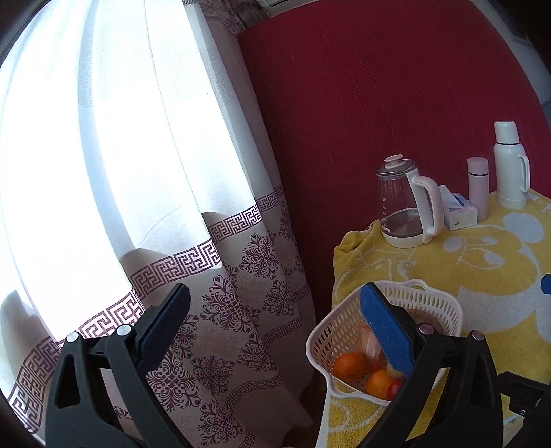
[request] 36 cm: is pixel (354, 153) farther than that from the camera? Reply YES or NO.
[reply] YES
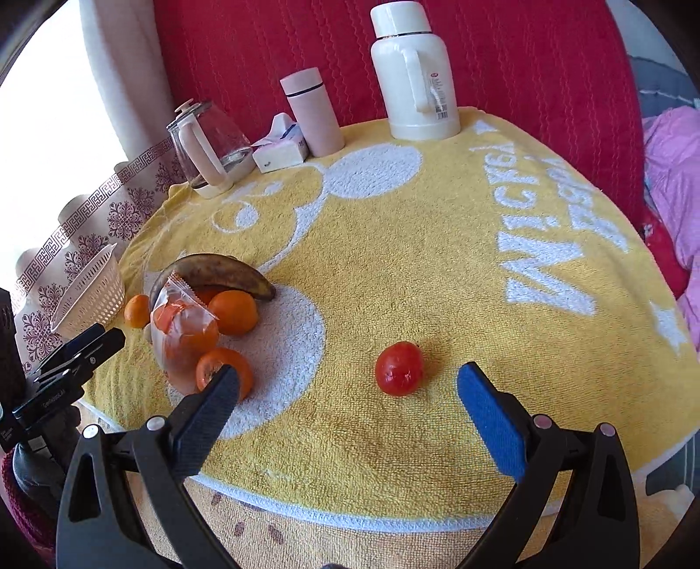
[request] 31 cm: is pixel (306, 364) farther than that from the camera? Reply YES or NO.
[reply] NO
